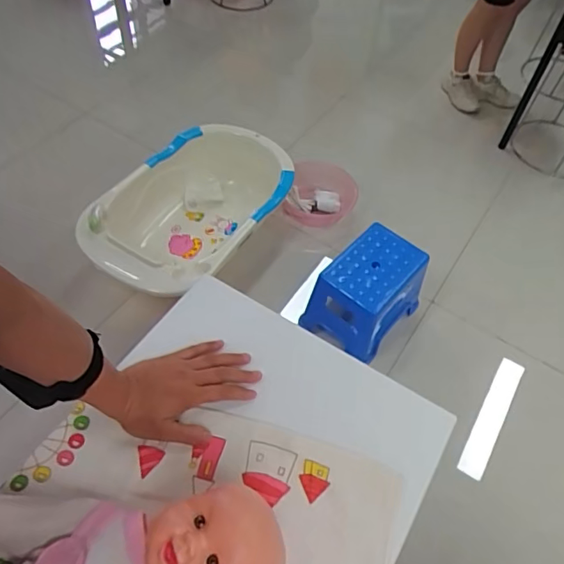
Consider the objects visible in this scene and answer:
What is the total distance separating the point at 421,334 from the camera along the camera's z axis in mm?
1636

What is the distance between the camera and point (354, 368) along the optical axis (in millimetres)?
671

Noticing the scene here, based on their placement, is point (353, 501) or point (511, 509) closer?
point (353, 501)

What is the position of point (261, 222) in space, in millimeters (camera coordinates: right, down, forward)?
(-64, -188, 1605)

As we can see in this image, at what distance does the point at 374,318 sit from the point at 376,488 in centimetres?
79.2

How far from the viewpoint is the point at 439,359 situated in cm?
165.2

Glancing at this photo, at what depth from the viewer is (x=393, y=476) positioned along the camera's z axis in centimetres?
57.5

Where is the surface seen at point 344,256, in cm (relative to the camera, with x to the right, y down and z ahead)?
(17.6, -7.3, 142.9)

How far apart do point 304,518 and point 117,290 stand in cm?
123.2

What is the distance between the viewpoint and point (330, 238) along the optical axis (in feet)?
5.777

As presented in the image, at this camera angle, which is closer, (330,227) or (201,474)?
(201,474)

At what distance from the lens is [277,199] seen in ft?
5.306

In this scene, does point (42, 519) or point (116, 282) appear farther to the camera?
point (116, 282)

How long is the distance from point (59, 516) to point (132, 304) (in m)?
1.182

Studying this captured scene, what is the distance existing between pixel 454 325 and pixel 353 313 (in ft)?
1.357

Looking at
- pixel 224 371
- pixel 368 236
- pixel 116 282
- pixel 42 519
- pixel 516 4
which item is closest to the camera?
pixel 42 519

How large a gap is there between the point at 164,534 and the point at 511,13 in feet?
7.677

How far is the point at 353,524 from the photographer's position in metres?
0.549

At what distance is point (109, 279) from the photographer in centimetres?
162.2

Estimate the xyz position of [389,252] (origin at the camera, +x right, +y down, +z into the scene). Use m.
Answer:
(0.307, -0.085, 1.446)

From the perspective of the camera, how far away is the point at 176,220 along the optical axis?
5.659ft

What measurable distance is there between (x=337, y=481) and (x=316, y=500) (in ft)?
0.108

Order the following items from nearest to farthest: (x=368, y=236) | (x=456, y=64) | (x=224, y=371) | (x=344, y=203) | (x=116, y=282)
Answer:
1. (x=224, y=371)
2. (x=368, y=236)
3. (x=116, y=282)
4. (x=344, y=203)
5. (x=456, y=64)
